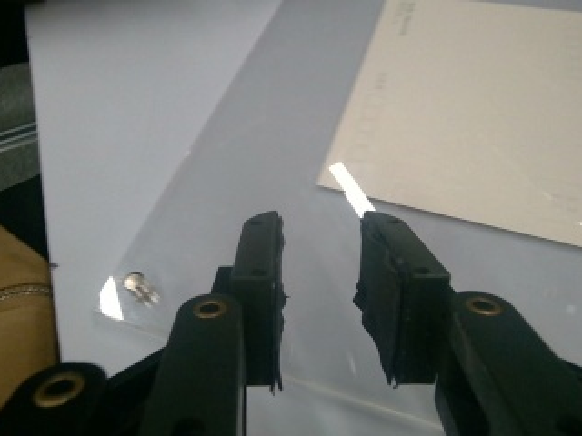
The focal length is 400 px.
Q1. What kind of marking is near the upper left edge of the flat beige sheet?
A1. Faint, small printed marks

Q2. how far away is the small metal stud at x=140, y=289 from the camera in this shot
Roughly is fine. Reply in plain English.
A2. It's 0.17m away.

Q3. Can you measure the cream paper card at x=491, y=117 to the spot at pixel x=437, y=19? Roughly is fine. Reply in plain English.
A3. That's roughly 0.10m.

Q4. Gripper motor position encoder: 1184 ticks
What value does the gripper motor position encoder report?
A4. 1184 ticks

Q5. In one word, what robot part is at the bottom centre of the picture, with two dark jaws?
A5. Gripper

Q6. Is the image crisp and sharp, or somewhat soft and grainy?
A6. The image is somewhat soft and grainy.

